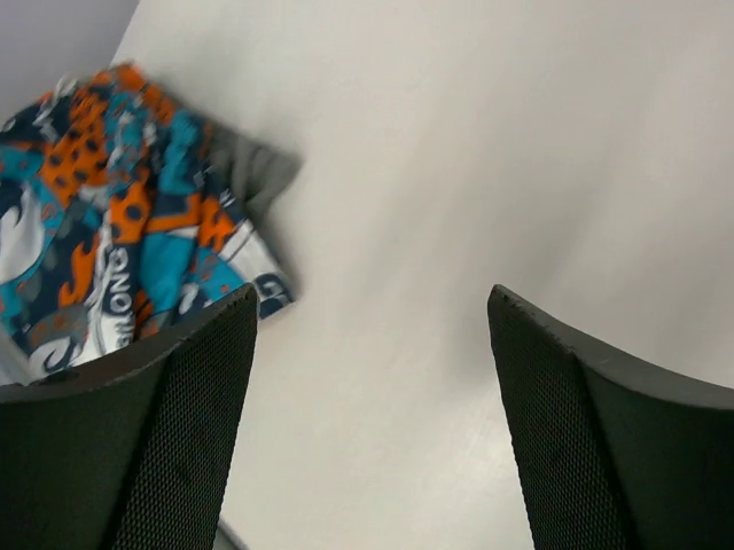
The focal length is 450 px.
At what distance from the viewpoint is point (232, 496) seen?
36.5 cm

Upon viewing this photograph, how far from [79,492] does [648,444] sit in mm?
84

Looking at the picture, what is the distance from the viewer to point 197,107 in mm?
485

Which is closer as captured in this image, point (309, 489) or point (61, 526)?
point (61, 526)

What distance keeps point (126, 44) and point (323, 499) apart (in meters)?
0.553

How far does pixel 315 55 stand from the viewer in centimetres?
42.8

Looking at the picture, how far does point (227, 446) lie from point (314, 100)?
35.0 centimetres

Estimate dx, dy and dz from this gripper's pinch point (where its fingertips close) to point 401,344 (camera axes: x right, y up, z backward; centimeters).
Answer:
(1.1, -3.3, -17.9)

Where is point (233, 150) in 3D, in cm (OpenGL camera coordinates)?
(-13.5, 10.6, -40.7)

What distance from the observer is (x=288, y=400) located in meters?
0.360

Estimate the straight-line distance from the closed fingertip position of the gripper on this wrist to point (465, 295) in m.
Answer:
0.175

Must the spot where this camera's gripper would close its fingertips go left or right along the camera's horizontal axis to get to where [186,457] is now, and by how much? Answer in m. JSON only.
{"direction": "left", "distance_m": 0.044}

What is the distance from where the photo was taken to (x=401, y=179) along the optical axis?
358 millimetres

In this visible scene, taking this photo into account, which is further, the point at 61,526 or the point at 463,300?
the point at 463,300

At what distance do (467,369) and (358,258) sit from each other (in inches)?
4.61

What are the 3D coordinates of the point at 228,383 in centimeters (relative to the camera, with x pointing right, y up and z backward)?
(-4.5, -3.1, -13.1)

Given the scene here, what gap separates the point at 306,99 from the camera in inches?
16.58

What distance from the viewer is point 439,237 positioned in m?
0.334

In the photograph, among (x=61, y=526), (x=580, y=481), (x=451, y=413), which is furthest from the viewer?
(x=451, y=413)

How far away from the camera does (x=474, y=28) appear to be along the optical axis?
36.2cm

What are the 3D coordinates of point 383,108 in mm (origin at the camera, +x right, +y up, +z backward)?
(-4, 133, -382)

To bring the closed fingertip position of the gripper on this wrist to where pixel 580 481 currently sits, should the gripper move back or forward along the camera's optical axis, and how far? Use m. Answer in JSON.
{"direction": "back", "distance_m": 0.058}

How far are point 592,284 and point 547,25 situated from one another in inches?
7.46

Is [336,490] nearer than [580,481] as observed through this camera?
No

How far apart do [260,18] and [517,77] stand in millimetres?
285

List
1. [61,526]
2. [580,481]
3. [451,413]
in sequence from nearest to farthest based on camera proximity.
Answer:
[61,526], [580,481], [451,413]

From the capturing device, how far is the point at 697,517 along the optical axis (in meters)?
0.063
